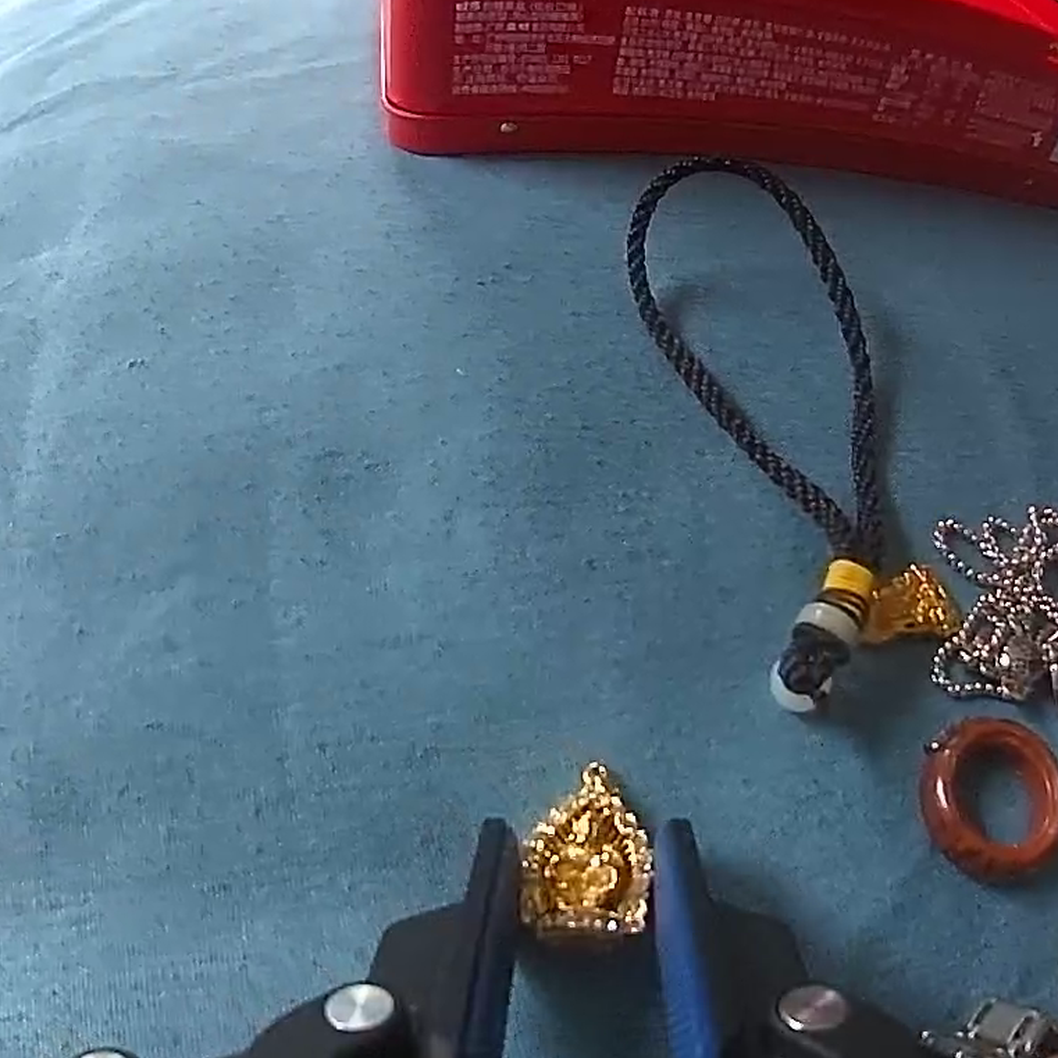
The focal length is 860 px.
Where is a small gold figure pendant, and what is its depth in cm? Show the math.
Pixel: (581, 866)
Opposite edges: (584, 941), (589, 763)
Size in the image = sqrt((589 - 584)^2 + (941 - 763)^2) = 178 px
Actual size ≈ 2.7 cm
Depth = focal length * actual size / size in the image = 860 * 2.7 / 178 = 13.0 cm
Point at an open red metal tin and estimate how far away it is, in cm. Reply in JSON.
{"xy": [720, 53], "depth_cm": 19.1}
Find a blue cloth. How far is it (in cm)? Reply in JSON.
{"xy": [53, 509], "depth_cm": 14.0}
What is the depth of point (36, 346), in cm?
15.9
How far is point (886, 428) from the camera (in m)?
0.17
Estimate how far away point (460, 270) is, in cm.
18.2
